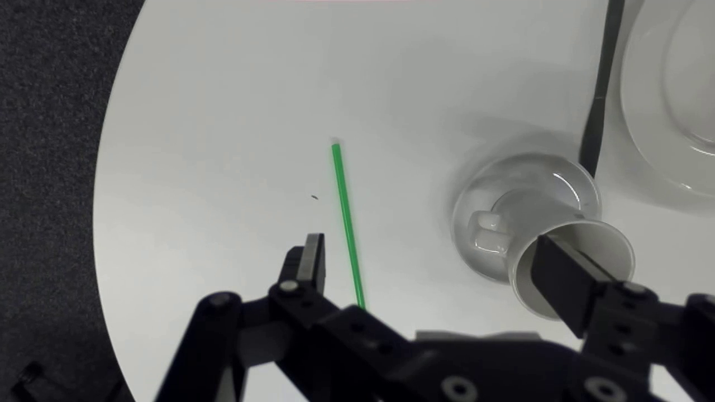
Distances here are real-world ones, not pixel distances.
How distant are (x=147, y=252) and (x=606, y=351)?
1.456ft

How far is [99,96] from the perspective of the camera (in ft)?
3.636

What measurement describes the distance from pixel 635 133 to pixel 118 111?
0.482 metres

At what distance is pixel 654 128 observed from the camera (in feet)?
1.122

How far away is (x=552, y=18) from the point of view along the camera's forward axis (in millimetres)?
332

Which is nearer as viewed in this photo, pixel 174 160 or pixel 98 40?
pixel 174 160

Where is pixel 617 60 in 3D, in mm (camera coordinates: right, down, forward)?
(236, -125, 340)

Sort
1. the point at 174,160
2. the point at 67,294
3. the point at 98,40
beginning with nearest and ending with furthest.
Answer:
the point at 174,160 → the point at 98,40 → the point at 67,294

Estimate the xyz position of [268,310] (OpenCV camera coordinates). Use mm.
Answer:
(-24, 32, 112)

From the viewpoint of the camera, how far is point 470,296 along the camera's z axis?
426 mm

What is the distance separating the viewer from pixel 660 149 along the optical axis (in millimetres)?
348

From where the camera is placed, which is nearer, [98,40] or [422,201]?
[422,201]

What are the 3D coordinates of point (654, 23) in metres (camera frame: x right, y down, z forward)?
(0.248, -0.145, 0.313)

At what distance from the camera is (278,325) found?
0.108m

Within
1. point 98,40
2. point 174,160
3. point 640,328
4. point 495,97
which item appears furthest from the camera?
point 98,40

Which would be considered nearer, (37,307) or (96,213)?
(96,213)

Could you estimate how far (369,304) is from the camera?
0.434m

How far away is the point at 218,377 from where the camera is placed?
0.078 meters

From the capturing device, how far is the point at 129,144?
0.385 metres

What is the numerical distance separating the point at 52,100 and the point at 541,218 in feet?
4.419

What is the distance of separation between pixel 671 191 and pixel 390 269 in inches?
11.38

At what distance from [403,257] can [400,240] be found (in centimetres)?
1.9

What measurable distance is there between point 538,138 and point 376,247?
0.635 feet
